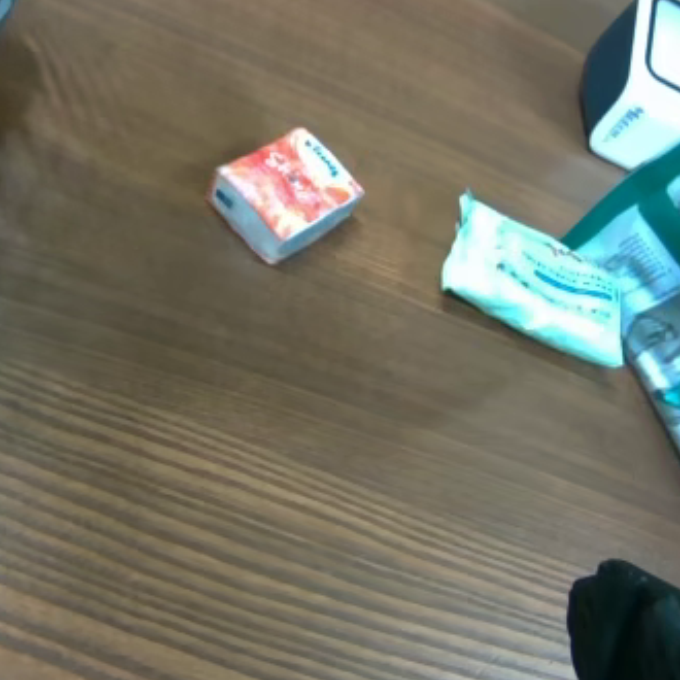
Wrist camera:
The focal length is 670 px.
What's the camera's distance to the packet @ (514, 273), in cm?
about 39.0 centimeters

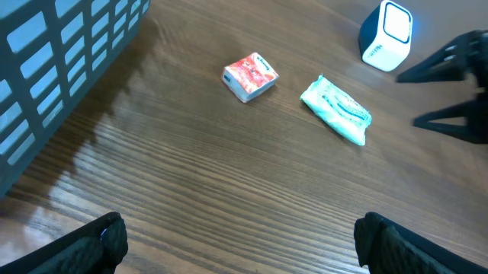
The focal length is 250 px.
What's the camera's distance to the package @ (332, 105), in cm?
about 38.6 centimeters

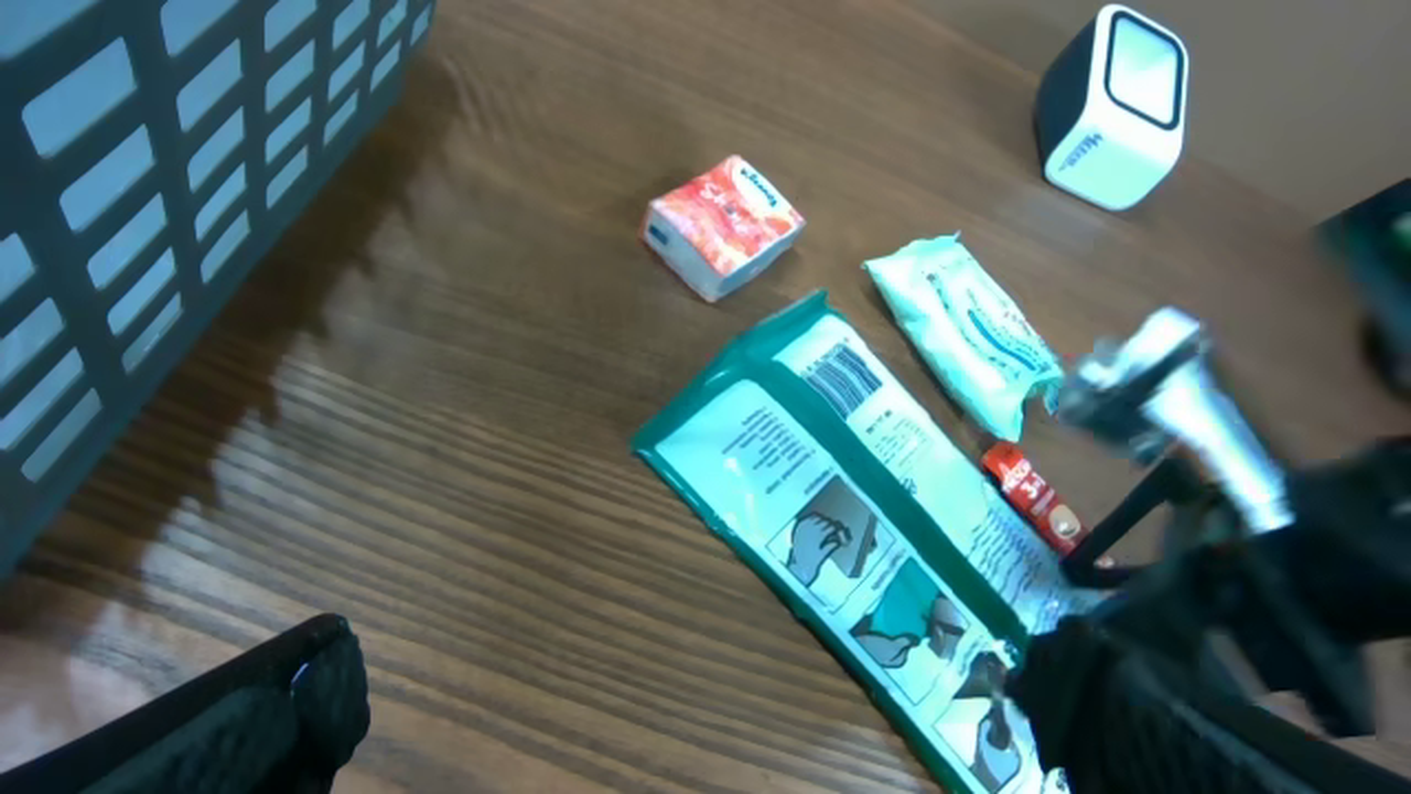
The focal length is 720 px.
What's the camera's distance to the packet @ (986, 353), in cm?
about 38.5 centimeters

